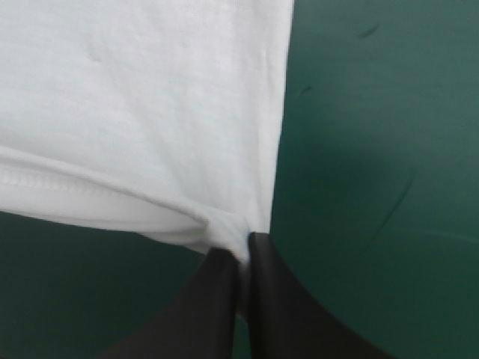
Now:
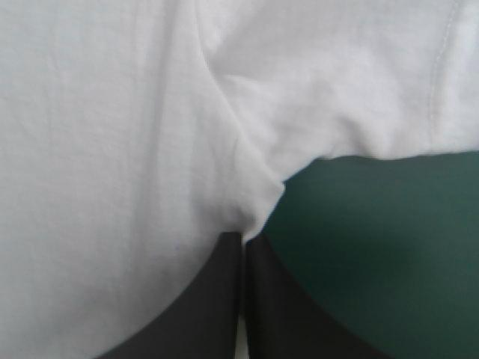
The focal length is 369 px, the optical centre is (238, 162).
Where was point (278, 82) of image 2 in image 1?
out of view
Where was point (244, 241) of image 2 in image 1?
on the gripper
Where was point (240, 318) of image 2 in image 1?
on the gripper
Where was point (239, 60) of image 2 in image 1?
out of view
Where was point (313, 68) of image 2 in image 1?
out of view
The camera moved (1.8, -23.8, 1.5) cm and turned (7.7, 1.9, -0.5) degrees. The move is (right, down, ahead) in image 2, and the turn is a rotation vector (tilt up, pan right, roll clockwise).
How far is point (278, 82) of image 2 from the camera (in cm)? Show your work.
In image 1: out of view, so can't triangulate
Estimated depth ≈ 11.3 cm
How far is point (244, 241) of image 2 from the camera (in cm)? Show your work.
In image 1: it moves with the camera, so can't triangulate
Estimated depth ≈ 11.0 cm
